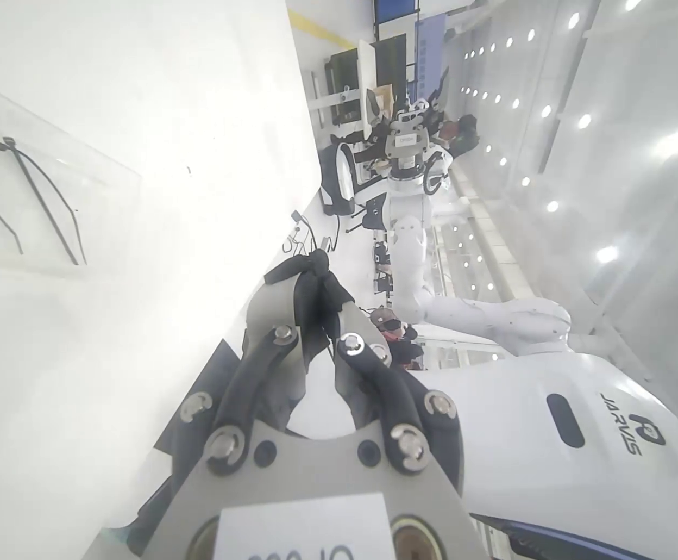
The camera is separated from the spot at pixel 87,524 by 20 cm.
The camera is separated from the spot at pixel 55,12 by 18 cm.
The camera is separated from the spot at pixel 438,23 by 459 cm.
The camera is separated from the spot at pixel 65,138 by 19 cm.
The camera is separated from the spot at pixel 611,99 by 374 cm.
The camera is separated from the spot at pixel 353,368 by 8 cm.
